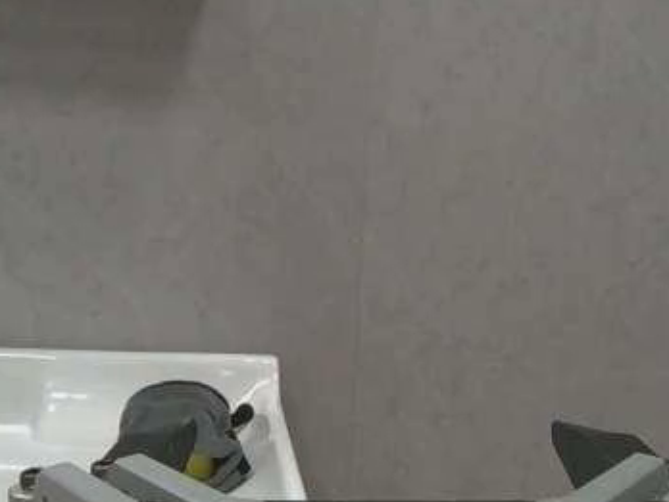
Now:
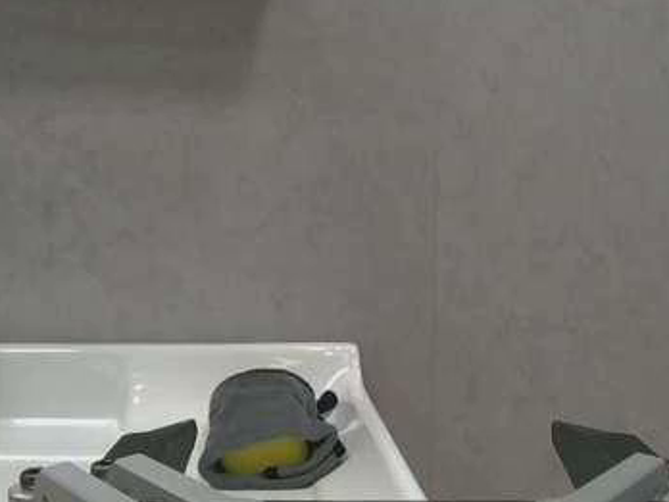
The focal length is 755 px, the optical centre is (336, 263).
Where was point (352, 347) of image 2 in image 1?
[273, 360]
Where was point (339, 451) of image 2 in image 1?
[244, 468]
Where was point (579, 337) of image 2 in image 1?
[500, 356]
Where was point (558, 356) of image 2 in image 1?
[478, 374]
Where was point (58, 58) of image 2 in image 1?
out of view
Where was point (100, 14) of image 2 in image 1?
[28, 14]
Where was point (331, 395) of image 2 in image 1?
[247, 408]
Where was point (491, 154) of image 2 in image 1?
[419, 173]
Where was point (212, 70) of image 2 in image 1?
[142, 76]
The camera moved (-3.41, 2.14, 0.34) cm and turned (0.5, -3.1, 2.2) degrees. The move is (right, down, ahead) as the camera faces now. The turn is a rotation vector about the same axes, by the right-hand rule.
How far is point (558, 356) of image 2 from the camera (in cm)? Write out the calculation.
Same point in image 1: (478, 374)
Lens distortion: small
With the camera's turn undone = (478, 374) rotated by (-0.5, 3.1, -2.2) degrees = (525, 376)
Shift in x = 525 − 558 = -33 px
Pixels from centre = 525 − 336 = 189 px
Depth = (focal length × move right − pixels from centre × move ahead) ÷ shift = (755 × (-3.41) − 189 × 0.34) ÷ (-33) = (-2574.55 − 64.26) ÷ (-33) = -2638.81 ÷ (-33) = 80.0 cm
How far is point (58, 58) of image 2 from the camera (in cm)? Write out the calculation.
Same point in image 1: out of view, so can't triangulate
Depth by eye ≈ 70.9 cm
